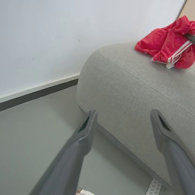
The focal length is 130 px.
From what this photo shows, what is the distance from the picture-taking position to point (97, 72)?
16.70 inches

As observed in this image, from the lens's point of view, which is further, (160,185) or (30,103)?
(30,103)

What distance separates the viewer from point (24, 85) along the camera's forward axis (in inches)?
23.76

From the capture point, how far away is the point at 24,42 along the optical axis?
50.5 cm

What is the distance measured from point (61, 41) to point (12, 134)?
409mm

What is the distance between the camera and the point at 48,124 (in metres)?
0.579

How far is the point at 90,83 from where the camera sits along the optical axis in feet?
1.482

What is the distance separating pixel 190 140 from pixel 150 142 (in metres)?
0.106

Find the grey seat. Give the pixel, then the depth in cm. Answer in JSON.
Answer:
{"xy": [163, 92], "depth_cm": 32.7}

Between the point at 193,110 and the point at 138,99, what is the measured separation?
14.2 cm

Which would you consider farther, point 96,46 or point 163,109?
point 96,46

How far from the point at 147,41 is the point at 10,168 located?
589 mm

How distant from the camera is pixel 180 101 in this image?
30.9 cm

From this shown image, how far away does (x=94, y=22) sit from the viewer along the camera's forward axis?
0.658 meters

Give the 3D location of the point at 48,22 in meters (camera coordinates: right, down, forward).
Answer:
(-0.173, -0.270, 0.520)

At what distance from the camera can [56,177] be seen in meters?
0.060

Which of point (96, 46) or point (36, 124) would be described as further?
point (96, 46)

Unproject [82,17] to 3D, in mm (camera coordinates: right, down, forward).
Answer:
(-63, -346, 595)
